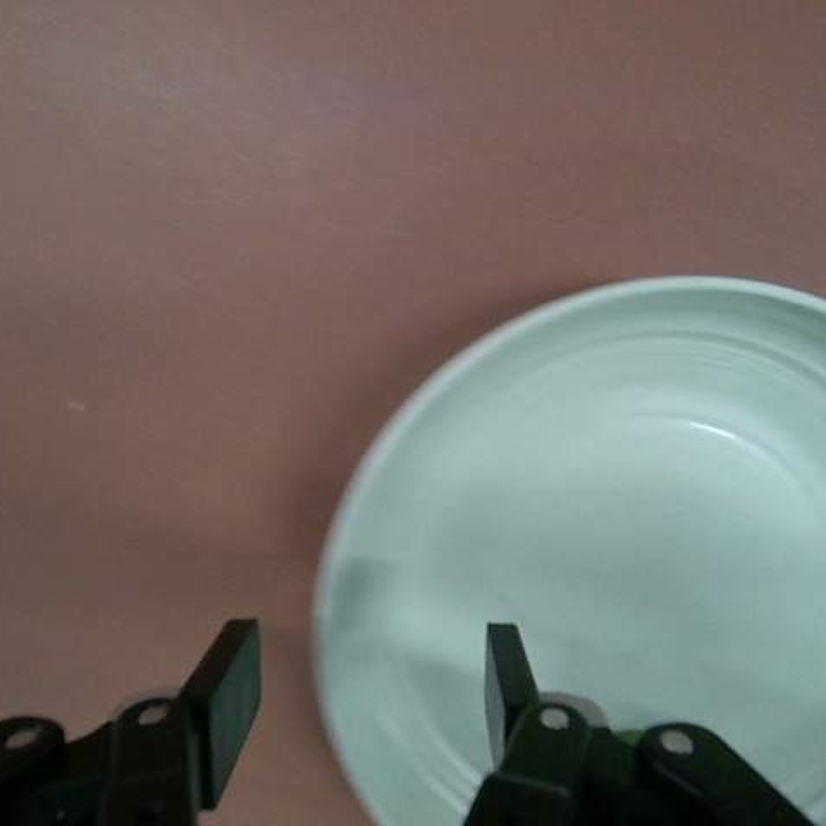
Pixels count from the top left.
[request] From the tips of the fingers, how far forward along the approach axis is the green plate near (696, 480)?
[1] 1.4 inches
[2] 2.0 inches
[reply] [1] 1.4 inches
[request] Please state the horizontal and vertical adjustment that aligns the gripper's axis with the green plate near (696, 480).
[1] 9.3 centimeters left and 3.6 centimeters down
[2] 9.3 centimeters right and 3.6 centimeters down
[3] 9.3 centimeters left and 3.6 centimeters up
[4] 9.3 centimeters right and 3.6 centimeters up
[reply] [4] 9.3 centimeters right and 3.6 centimeters up
